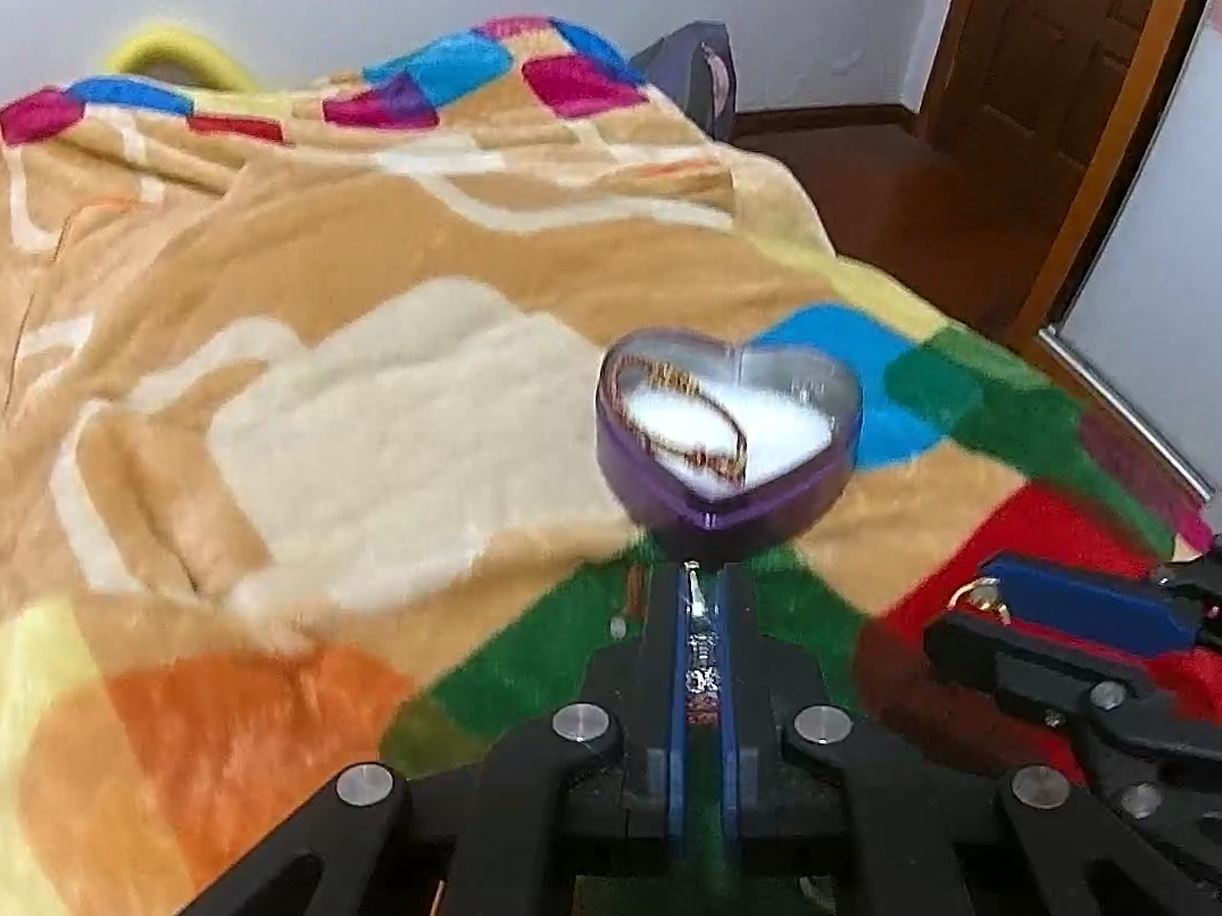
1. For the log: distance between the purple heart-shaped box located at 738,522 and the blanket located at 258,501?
18.0 cm
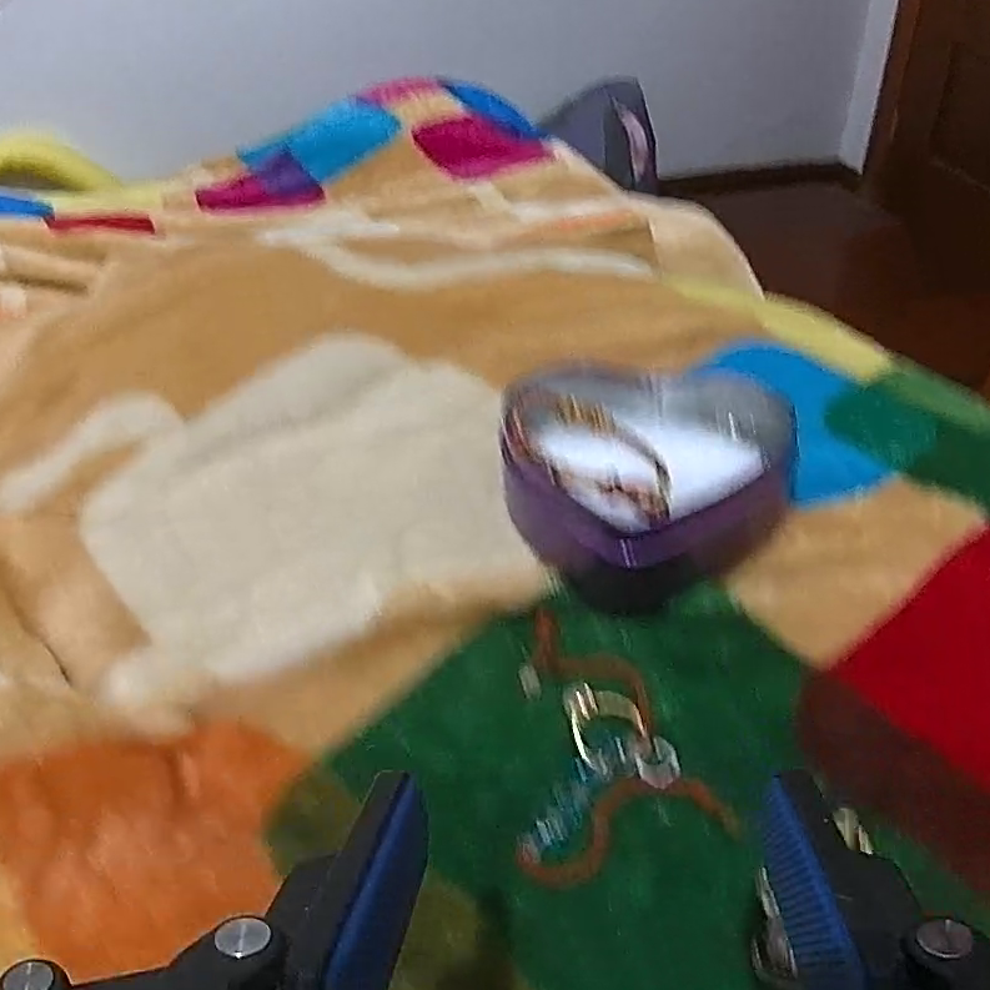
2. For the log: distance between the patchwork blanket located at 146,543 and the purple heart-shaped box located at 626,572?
17.5 cm
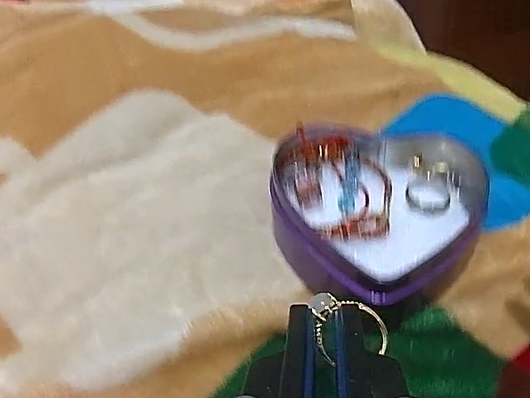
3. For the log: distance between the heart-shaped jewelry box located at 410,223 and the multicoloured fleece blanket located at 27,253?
18.5 cm
